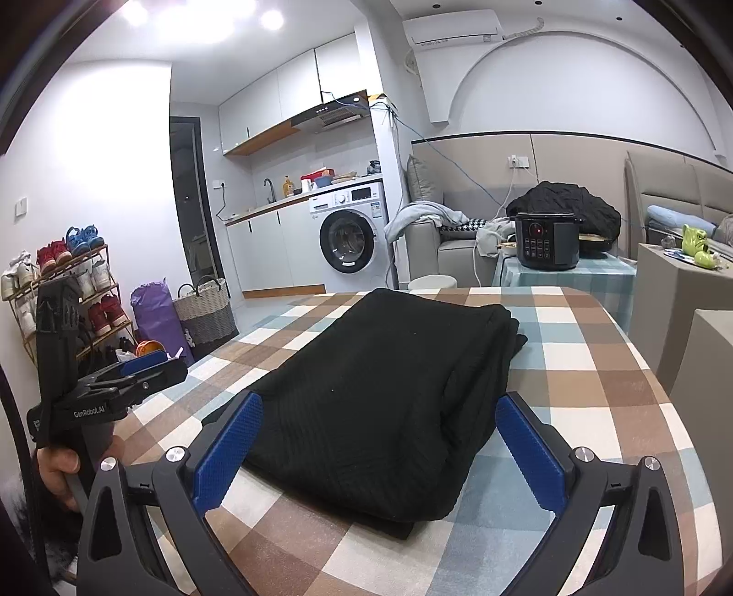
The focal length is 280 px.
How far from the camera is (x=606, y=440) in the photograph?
0.170 metres

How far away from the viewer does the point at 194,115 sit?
2.348 meters

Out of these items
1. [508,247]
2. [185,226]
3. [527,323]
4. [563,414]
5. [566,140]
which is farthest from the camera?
[185,226]

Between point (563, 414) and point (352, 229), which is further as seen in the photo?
point (352, 229)

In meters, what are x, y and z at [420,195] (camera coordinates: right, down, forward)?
(0.337, -0.985, 2.129)

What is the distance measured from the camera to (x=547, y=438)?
75 mm

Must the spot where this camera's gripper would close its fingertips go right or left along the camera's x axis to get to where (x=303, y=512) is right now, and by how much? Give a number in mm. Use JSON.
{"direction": "left", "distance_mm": 59}

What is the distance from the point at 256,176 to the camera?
3165 millimetres

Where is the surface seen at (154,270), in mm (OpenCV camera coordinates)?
(-1706, -350, 1618)

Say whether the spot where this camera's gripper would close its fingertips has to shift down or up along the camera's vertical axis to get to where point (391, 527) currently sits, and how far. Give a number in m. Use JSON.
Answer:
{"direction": "down", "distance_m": 0.108}

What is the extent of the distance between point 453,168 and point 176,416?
2.833 metres

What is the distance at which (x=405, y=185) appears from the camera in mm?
2102

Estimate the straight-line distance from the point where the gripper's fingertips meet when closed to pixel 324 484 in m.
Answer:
0.100

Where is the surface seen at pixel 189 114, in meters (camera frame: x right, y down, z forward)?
(-2.434, -2.592, 2.275)

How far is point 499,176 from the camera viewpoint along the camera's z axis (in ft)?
7.811

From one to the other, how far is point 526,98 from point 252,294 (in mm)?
3912

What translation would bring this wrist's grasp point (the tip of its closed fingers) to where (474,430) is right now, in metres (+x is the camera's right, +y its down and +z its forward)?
(0.079, 0.058, 0.084)

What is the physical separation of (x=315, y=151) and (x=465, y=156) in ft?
5.389

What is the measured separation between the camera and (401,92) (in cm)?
201.4

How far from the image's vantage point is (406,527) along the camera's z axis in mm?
154

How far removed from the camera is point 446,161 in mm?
2431

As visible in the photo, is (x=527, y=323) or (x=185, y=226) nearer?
(x=527, y=323)

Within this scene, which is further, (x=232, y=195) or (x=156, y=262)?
(x=232, y=195)

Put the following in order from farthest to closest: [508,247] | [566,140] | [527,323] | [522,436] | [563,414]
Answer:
[566,140]
[508,247]
[527,323]
[563,414]
[522,436]

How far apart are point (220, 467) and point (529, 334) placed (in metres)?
0.405

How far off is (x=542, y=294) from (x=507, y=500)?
45.8 centimetres

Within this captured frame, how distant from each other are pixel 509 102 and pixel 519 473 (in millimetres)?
3202
